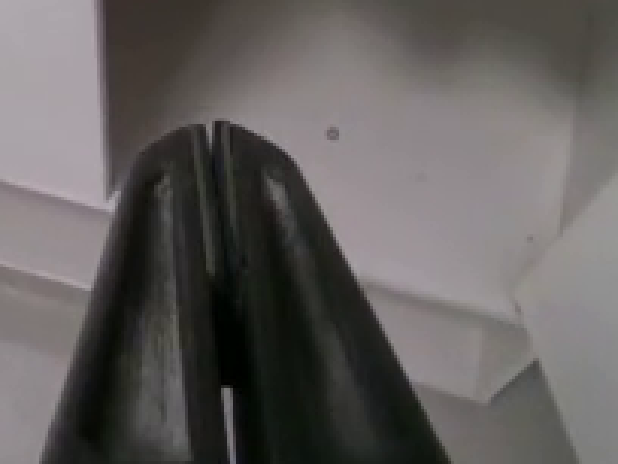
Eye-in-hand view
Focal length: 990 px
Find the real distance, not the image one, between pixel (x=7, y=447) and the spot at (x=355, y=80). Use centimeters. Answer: Straight-line distance, pixel (x=7, y=447) to the spot at (x=355, y=80): 36.6 centimetres.
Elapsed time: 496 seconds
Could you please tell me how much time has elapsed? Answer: The elapsed time is 496 seconds.
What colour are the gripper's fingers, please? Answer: The gripper's fingers are black.
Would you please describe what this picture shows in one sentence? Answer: A pair of tapered gripper fingers points towards the inside of a pale, empty-looking cabinet or shelf compartment with a few small dark spots on its surface.
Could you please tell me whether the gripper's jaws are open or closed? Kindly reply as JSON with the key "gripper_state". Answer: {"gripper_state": "closed"}
